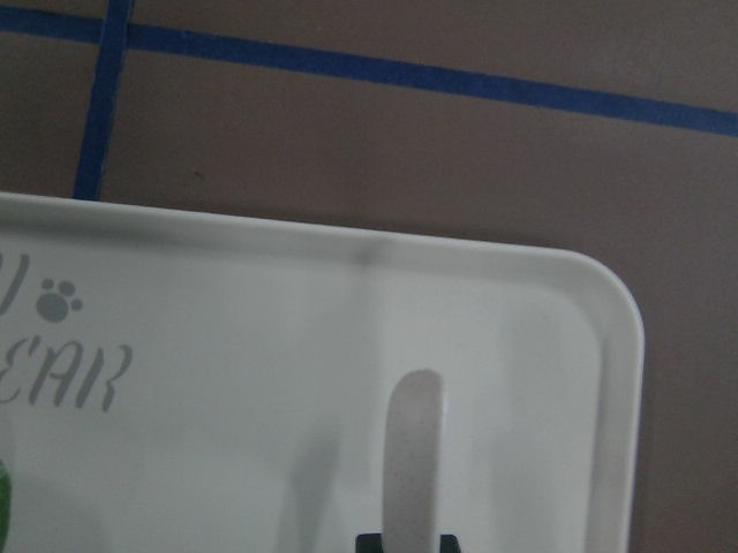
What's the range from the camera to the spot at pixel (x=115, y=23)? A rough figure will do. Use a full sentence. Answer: Seen from the camera, the spot at pixel (x=115, y=23) lies at a depth of 21 cm.
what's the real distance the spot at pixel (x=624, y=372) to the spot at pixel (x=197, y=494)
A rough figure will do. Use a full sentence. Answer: Going straight from the spot at pixel (x=624, y=372) to the spot at pixel (x=197, y=494) covers 16 cm.
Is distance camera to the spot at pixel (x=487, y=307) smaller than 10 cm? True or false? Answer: False
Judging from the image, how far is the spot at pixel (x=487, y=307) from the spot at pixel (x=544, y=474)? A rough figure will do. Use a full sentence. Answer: The spot at pixel (x=544, y=474) lies at a distance from the spot at pixel (x=487, y=307) of about 7 cm.
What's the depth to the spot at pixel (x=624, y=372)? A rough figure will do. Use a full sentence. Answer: The camera is separated from the spot at pixel (x=624, y=372) by 20 cm.
